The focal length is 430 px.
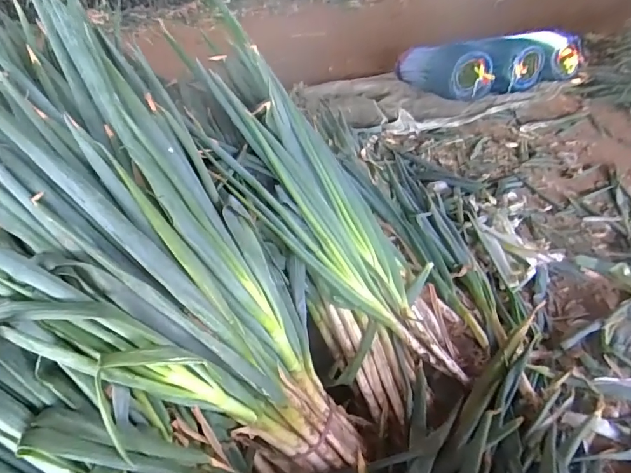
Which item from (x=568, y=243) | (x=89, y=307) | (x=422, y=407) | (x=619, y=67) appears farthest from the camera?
(x=619, y=67)

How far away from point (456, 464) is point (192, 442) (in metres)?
0.503

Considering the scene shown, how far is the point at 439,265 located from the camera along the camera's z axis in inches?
46.89

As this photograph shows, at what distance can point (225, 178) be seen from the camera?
806mm

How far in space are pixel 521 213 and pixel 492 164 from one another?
1.231 ft

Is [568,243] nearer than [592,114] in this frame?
Yes

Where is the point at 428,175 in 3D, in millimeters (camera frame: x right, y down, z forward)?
(472, -254, 1839)

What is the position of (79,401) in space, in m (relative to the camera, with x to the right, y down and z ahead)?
(-0.314, 0.219, 0.559)

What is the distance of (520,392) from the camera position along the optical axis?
99.6 centimetres

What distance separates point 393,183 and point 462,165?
634 millimetres

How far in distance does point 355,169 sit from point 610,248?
0.867 meters

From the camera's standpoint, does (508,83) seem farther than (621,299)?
Yes

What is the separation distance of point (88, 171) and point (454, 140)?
183.8 centimetres

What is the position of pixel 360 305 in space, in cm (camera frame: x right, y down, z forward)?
(9.9, 15.2, 95.9)

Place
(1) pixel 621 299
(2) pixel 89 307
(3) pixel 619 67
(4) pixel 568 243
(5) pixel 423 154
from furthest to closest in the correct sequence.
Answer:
(3) pixel 619 67, (5) pixel 423 154, (4) pixel 568 243, (1) pixel 621 299, (2) pixel 89 307

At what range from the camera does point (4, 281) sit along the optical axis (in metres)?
0.508

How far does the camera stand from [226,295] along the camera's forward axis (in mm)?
653

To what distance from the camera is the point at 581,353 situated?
43.99 inches

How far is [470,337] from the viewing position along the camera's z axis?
1.113m

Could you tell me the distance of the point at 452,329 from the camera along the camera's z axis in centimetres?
111.4

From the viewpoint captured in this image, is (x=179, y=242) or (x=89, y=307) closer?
(x=89, y=307)

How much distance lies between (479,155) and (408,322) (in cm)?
120.5

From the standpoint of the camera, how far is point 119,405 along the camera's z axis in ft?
1.881
